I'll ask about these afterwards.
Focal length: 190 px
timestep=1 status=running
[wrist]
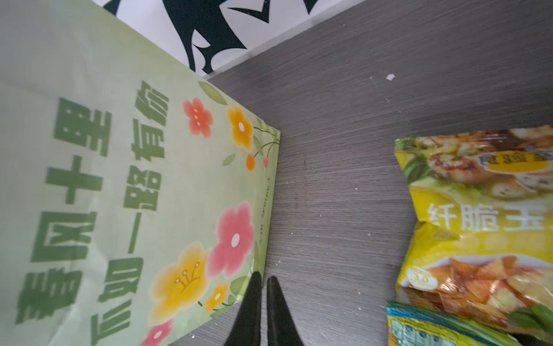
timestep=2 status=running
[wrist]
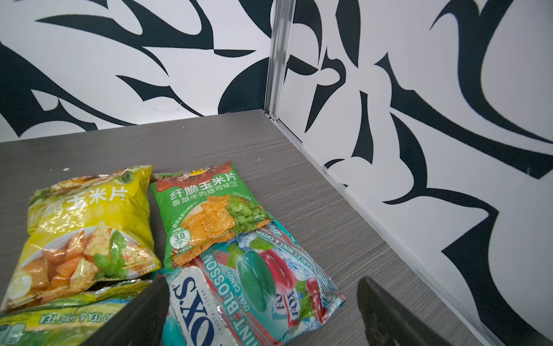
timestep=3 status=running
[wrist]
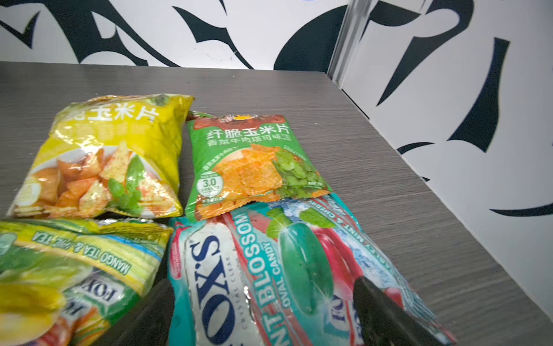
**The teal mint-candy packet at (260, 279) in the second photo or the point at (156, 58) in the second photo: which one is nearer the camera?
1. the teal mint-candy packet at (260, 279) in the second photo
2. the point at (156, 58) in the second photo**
1.

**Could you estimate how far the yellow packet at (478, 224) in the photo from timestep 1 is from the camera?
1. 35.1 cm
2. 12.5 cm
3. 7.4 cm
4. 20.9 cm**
2.

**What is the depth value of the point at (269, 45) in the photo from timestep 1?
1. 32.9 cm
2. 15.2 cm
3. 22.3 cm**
1.

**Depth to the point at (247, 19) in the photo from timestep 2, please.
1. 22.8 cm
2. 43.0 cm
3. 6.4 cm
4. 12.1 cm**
2.

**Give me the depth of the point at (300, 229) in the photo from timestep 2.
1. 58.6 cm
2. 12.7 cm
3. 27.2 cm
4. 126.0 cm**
3.

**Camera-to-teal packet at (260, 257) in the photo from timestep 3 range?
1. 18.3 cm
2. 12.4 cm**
2.

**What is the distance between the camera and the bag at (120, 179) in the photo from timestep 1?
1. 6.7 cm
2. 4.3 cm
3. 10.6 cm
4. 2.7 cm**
3.

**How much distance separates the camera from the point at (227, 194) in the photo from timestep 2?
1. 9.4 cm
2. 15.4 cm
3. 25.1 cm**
3.

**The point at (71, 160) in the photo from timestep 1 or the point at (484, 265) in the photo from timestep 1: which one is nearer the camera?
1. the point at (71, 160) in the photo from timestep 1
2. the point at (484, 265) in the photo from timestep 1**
1.

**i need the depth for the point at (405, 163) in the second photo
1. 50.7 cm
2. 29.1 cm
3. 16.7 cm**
2.

